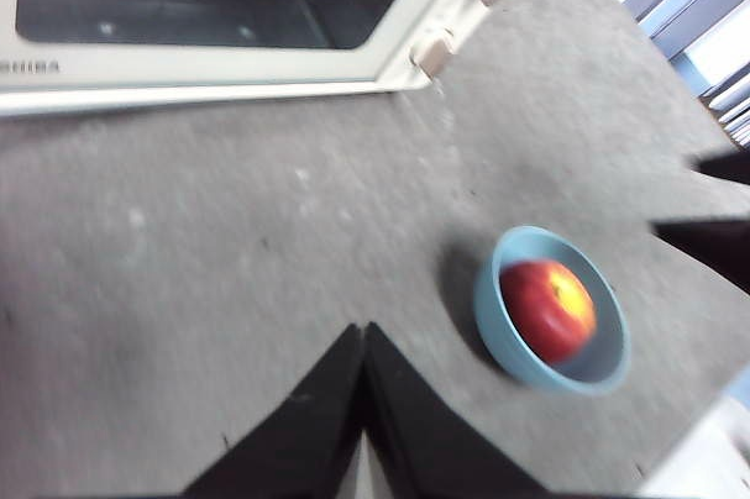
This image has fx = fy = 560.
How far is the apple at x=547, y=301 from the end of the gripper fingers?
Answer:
Estimated at 31.0 cm.
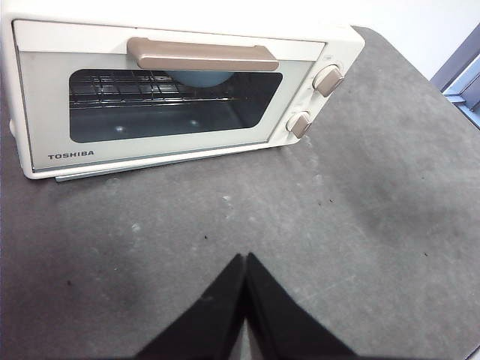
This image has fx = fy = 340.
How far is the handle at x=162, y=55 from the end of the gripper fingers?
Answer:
Estimated at 20.1 cm.
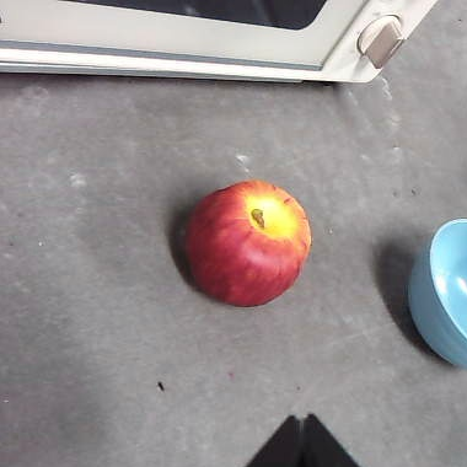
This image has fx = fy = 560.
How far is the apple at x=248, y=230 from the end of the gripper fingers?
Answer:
Estimated at 20.3 cm.
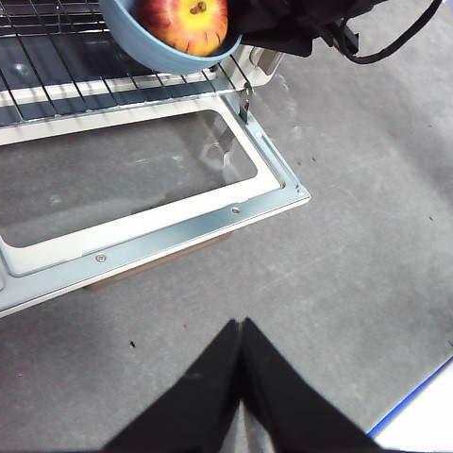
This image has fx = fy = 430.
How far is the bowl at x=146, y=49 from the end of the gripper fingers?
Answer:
Estimated at 26.5 cm.
